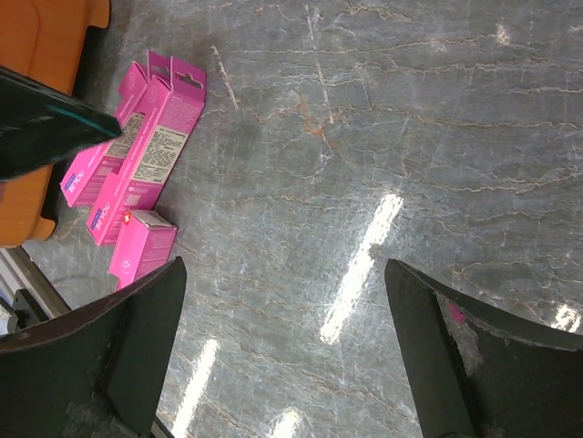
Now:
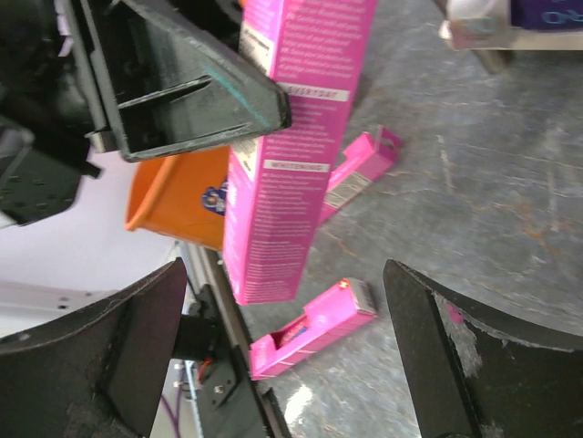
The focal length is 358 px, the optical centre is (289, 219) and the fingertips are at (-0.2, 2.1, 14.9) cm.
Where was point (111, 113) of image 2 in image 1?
out of view
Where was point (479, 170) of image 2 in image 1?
[257, 76]
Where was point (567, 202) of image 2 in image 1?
[336, 90]
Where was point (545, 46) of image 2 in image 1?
out of view
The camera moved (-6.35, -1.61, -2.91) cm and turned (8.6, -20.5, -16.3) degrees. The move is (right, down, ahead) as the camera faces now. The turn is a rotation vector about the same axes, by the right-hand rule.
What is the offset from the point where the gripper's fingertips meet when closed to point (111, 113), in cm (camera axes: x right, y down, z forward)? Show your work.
Same point in image 1: out of view, so can't triangulate
Depth ≈ 15.8 cm
Right of the camera = (x - centre x) × depth / focal length = (111 - 289) × 15.8 / 358 = -7.9 cm
Down from the camera = (y - centre y) × depth / focal length = (113 - 219) × 15.8 / 358 = -4.7 cm
From the fingertips = (right, down, depth) - fingertips = (-7.9, -4.7, 15.8) - (-0.2, 2.1, 14.9) = (-7.7, -6.8, 0.9) cm
Between the fingers? no
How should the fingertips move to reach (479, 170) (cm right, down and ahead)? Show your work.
Same point in image 1: (257, 76)
Lens distortion: small
Without the rotation = (257, 76) rotated by (-8.6, 20.5, 16.3) degrees = (419, 145)
Shift in x = 419 - 479 = -60 px
Pixels from centre = 419 - 289 = 130 px
Depth = (focal length × move right - pixels from centre × move ahead) / shift = (358 × (-6.35) - 130 × (-2.91)) / (-60) = (-2273.3 - (-378.3)) / (-60) = -1895 / (-60) = 31.6 cm
Right of the camera ≈ 17.0 cm
Down from the camera ≈ -4.4 cm
From the fingertips = (right, down, depth) - fingertips = (17.0, -4.4, 31.6) - (-0.2, 2.1, 14.9) = (17.2, -6.5, 16.7) cm
Between the fingers? no
